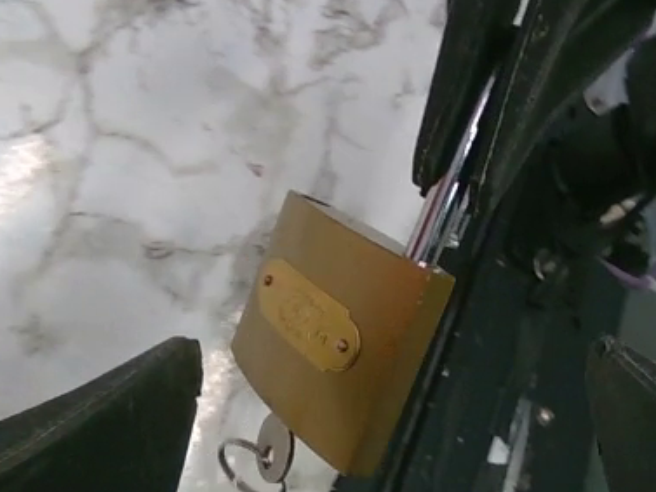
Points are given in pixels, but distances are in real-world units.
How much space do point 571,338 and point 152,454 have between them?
361 mm

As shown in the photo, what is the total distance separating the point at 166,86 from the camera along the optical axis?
341 millimetres

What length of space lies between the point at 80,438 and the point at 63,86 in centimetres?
24.5

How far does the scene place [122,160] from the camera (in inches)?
12.46

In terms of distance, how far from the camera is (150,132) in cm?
32.8

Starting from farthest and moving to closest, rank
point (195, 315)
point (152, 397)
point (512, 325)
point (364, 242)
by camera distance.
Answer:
point (512, 325), point (195, 315), point (364, 242), point (152, 397)

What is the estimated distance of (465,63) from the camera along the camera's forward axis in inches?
5.37

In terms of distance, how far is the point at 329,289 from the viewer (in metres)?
0.161

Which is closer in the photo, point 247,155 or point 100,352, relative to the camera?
point 100,352

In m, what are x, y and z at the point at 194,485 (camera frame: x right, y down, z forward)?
(-0.054, 0.098, 0.284)

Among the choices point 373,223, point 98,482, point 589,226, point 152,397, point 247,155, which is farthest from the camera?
point 589,226

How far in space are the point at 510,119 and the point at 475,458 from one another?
27.3 centimetres

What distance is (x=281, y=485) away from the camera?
302mm

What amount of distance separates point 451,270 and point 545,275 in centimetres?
7.6

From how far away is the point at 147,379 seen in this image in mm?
126

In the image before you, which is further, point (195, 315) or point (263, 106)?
point (263, 106)

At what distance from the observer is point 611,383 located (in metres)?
0.125

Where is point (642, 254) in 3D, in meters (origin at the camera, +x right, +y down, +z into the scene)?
(0.244, 0.006, 0.501)

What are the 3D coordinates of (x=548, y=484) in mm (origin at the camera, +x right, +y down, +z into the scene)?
(129, 139, 380)

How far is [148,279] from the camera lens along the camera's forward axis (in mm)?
304

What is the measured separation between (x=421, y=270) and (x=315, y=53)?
0.283m

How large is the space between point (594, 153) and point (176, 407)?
374mm

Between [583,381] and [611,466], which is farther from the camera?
[583,381]
